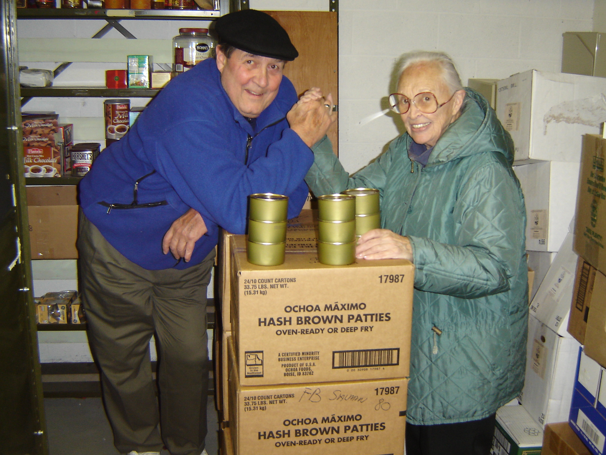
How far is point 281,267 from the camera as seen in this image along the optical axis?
0.99m

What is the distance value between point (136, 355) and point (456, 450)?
48.4 inches

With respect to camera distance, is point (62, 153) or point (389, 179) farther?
point (62, 153)

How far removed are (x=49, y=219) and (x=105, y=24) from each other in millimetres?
1085

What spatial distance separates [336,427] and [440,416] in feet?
1.18

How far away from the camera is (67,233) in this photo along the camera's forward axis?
222 cm

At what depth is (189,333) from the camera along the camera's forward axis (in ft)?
6.27

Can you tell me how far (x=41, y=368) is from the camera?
264 centimetres

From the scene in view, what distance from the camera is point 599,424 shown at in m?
1.52

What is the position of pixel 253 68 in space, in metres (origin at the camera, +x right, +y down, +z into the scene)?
(-0.15, -0.48, 1.44)

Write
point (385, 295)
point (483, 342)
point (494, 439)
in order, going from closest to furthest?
point (385, 295)
point (483, 342)
point (494, 439)

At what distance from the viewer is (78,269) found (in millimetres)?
2684

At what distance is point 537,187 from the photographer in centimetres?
192

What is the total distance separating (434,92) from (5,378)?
1505 mm

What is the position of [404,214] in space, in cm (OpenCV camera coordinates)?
(29, -4, 137)

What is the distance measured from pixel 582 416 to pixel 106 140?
90.6 inches

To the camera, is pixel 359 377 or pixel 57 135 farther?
pixel 57 135

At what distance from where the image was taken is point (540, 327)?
1862 mm

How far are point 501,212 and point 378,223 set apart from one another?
0.98ft

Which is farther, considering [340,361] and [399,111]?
[399,111]

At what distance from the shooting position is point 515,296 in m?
1.30

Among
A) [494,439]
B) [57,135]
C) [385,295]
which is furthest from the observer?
[57,135]

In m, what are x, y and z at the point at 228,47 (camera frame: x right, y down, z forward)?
(-0.23, -0.56, 1.47)
